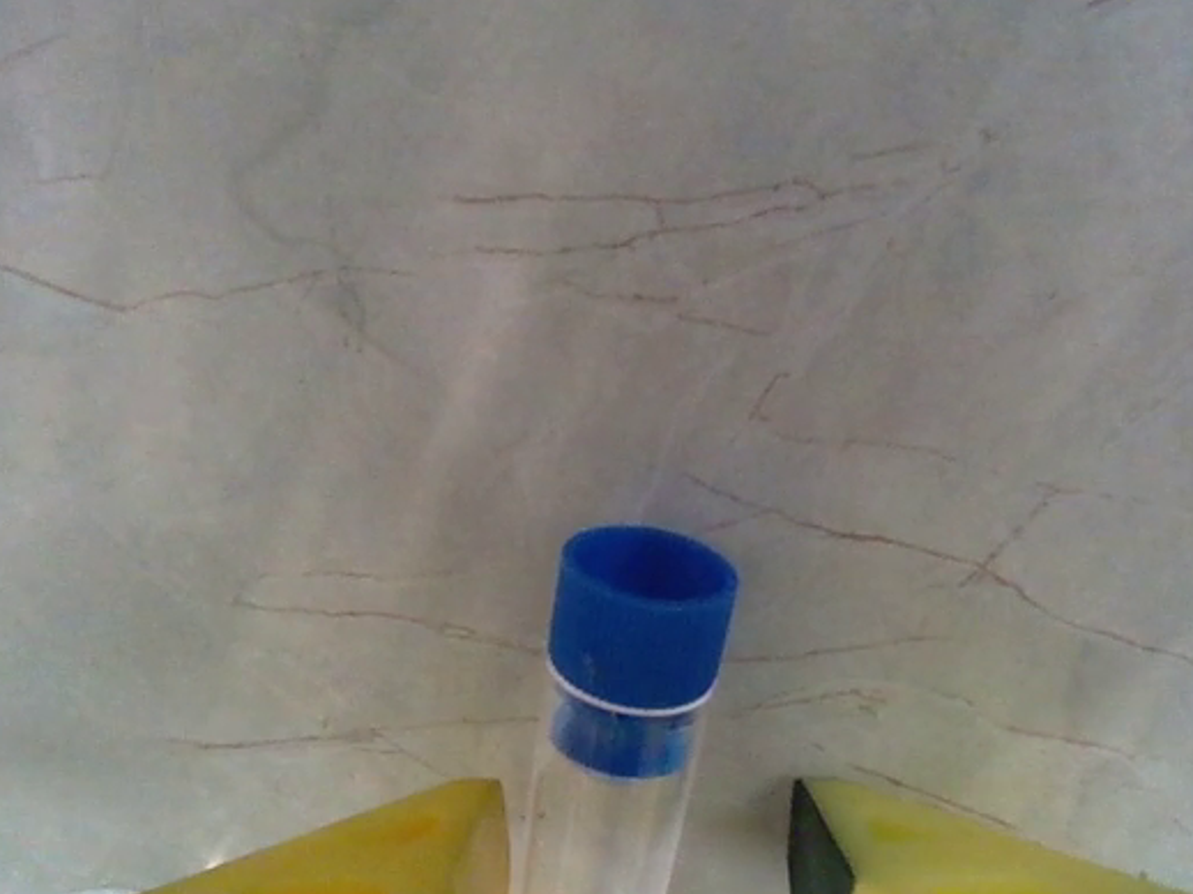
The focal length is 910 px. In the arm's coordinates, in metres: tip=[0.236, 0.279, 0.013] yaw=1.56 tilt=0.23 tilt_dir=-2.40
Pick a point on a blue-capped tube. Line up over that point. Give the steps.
Blue-capped tube: at (643, 595)
Going straight down, the gripper lands at: (654, 813)
Gap right in the image ≈ 0.001 m
Gap up in the image ≈ 0.029 m
Image right, in the arm's axes = (cos(yaw), sin(yaw)) = (cos(1.56), sin(1.56)) = (0.011, 1.000)
Image up, in the arm's axes = (-sin(yaw), cos(yaw)) = (-1.000, 0.011)
Move = gap right · image right + gap up · image up = 0.001 · (0.011, 1.000) + 0.029 · (-1.000, 0.011) = (-0.029, 0.001) m
Goal = tip + move = (0.236, 0.279) + (-0.029, 0.001) = (0.207, 0.280) m
Length of the move = √((-0.029)² + 0.001²) = 0.029 m
Already lined up (within 0.02 m)? 0.029 ≥ 0.02, so no
